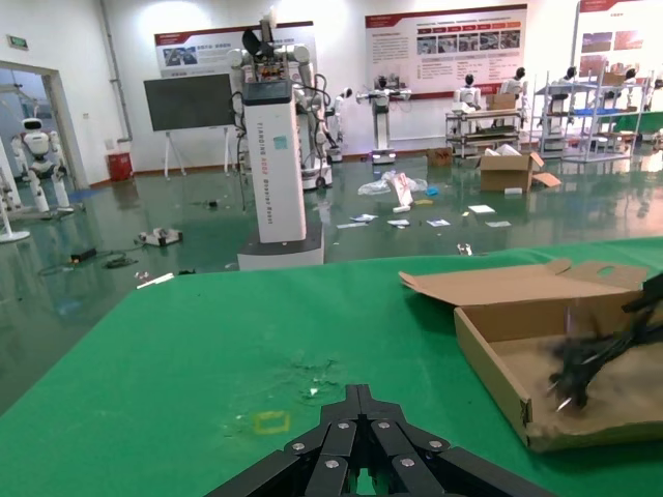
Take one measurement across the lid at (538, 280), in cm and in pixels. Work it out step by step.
True size: about 32.8 cm
Endpoints: (415, 290), (647, 272)
Size in the image = sqrt((647 - 415)^2 + (290 - 272)^2) = 233 px
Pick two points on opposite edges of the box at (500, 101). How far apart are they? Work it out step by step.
True size: about 35.9 cm
Endpoints: (487, 102), (515, 101)
Size in the image = sqrt((515 - 487)^2 + (102 - 101)^2) = 28 px
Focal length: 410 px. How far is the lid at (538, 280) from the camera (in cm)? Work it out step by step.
Distance = focal length * true size / size in the image = 410 * 32.8 / 233 = 57.7 cm
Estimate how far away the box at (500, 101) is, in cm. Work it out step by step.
Distance = focal length * true size / size in the image = 410 * 35.9 / 28 = 525.7 cm
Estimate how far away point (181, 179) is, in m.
6.030
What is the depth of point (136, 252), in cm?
333.9
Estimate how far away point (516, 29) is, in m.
5.797
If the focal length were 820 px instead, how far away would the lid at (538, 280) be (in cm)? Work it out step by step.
Distance = focal length * true size / size in the image = 820 * 32.8 / 233 = 115.4 cm
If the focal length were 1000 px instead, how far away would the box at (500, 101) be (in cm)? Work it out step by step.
Distance = focal length * true size / size in the image = 1000 * 35.9 / 28 = 1282.1 cm
